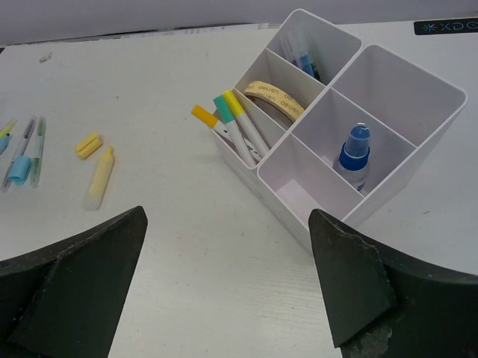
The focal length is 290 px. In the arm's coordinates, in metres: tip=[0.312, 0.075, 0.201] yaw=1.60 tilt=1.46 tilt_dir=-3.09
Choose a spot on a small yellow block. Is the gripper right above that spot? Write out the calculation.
Small yellow block: at (85, 148)
Where the gripper would land: (270, 293)
Gap right in the picture ≈ -0.268 m
Gap up in the picture ≈ 0.217 m
Picture right, in the arm's axes = (cos(yaw), sin(yaw)) = (cos(1.60), sin(1.60)) = (-0.029, 1.000)
Picture up, in the arm's axes = (-sin(yaw), cos(yaw)) = (-1.000, -0.029)
Move = gap right * picture right + gap up * picture up = -0.268 * (-0.029, 1.000) + 0.217 * (-1.000, -0.029) = (-0.209, -0.274) m
New position = tip + move = (0.312, 0.075) + (-0.209, -0.274) = (0.103, -0.199) m
Distance to move = sqrt((-0.209)^2 + (-0.274)^2) = 0.345 m
Lined up (within 0.02 m)? 0.345 >= 0.02, so no
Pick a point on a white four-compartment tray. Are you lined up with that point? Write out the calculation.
White four-compartment tray: at (370, 86)
Where the gripper would land: (270, 293)
Gap right in the picture ≈ 0.121 m
Gap up in the picture ≈ 0.168 m
Picture right, in the arm's axes = (cos(yaw), sin(yaw)) = (cos(1.60), sin(1.60)) = (-0.029, 1.000)
Picture up, in the arm's axes = (-sin(yaw), cos(yaw)) = (-1.000, -0.029)
Move = gap right * picture right + gap up * picture up = 0.121 * (-0.029, 1.000) + 0.168 * (-1.000, -0.029) = (-0.172, 0.116) m
New position = tip + move = (0.312, 0.075) + (-0.172, 0.116) = (0.140, 0.191) m
Distance to move = sqrt((-0.172)^2 + 0.116^2) = 0.207 m
Lined up (within 0.02 m)? 0.207 >= 0.02, so no
